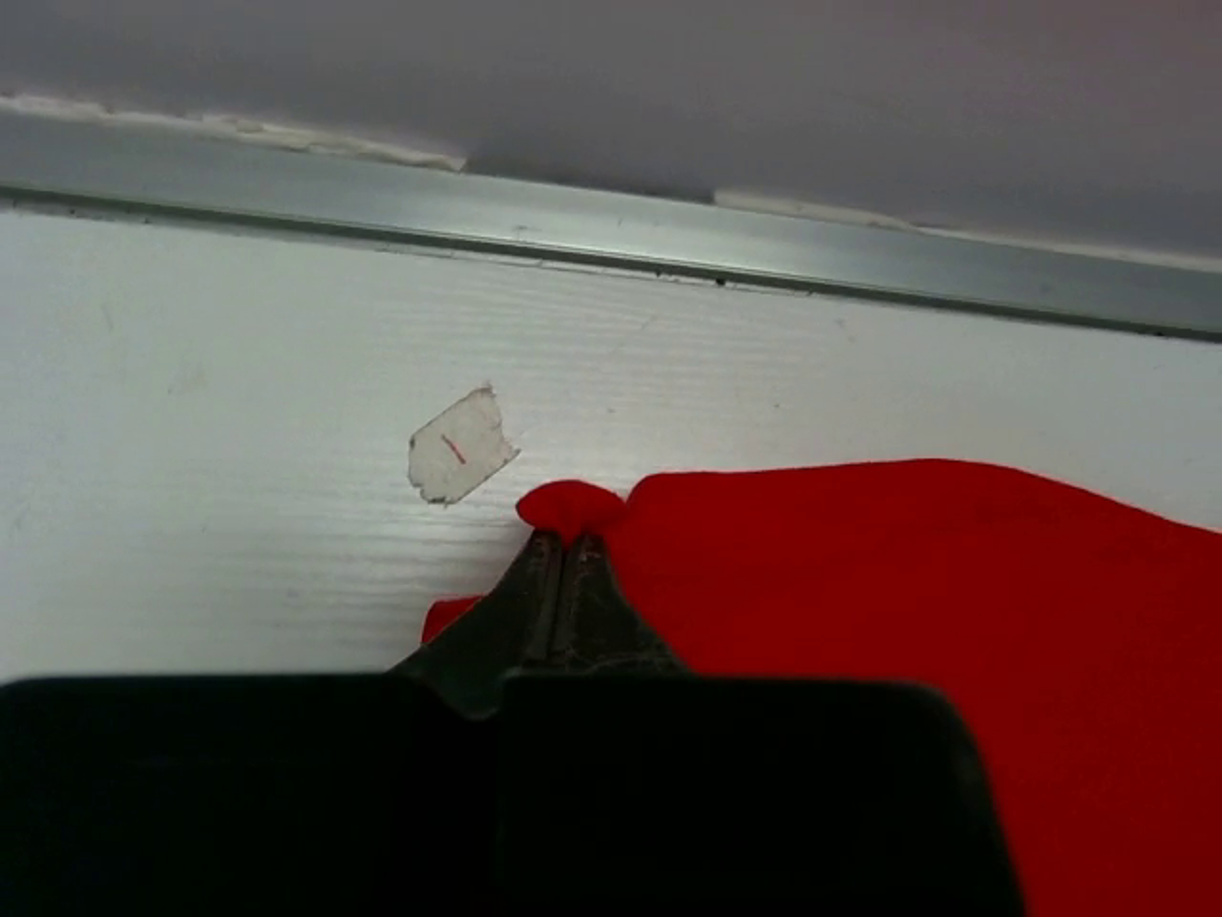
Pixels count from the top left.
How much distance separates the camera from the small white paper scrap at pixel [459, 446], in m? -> 0.191m
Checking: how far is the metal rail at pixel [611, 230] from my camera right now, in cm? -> 20.9cm
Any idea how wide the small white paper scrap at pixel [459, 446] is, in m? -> 0.027m
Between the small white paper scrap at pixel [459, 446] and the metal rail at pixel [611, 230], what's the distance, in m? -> 0.075m
